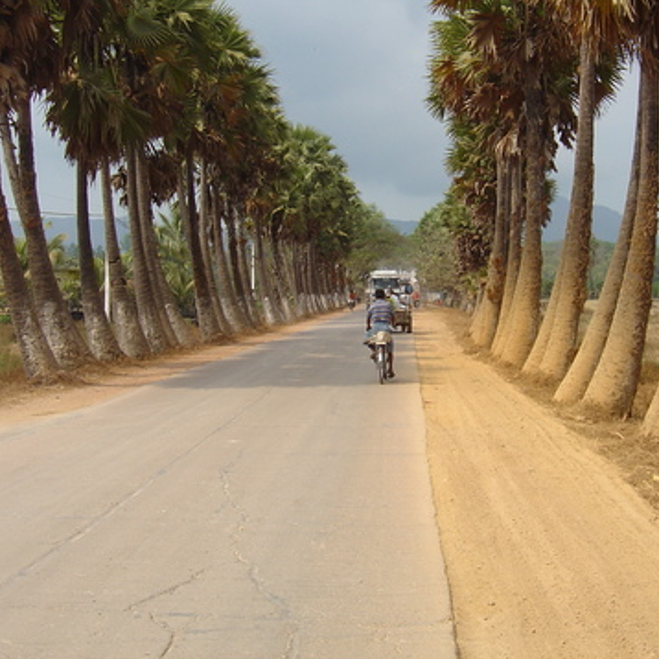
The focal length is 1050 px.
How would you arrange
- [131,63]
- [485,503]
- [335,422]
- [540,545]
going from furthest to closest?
[131,63] → [335,422] → [485,503] → [540,545]

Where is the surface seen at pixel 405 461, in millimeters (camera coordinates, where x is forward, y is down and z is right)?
(11754, 1458, 854)

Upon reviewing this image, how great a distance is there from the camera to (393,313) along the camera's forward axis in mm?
22597

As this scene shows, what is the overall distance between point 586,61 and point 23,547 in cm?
1299

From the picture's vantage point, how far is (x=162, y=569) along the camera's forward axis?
7112mm

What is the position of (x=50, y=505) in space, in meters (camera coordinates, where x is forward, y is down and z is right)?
(9.22, 1.48, -2.36)

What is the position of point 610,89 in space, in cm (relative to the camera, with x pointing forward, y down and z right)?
(2103, -496, 580)

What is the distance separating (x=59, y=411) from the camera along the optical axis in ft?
55.2

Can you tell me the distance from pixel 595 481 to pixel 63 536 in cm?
504

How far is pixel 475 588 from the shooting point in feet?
22.2

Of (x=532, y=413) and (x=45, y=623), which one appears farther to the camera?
(x=532, y=413)

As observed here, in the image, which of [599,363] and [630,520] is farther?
[599,363]

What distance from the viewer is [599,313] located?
16.0m

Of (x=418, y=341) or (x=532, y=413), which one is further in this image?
(x=418, y=341)

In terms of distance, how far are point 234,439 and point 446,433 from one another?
2.82 m

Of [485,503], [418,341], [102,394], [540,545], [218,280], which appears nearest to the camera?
[540,545]

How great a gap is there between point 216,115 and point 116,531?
2967 centimetres

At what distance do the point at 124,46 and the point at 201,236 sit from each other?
1516cm

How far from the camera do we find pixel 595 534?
808cm

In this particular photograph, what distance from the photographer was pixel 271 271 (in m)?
78.6

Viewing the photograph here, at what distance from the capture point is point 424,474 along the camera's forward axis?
1094cm

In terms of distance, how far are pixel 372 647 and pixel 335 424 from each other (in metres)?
9.20

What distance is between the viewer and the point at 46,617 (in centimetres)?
605
